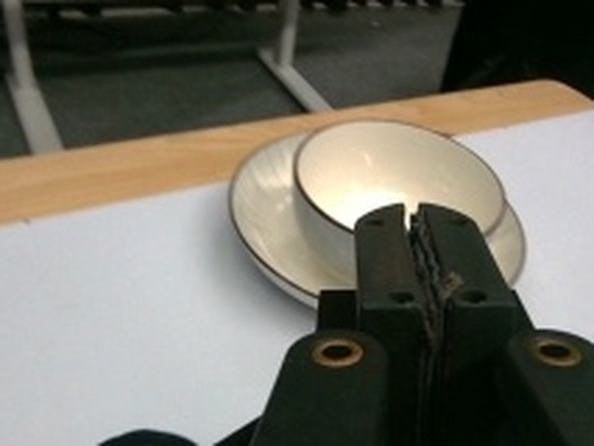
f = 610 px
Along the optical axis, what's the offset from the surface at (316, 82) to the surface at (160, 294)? Around -64.3 inches, I think.
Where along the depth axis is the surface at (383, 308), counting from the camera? It's about 3.2 inches away.
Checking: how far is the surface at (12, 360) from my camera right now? It's about 11.5 inches away.
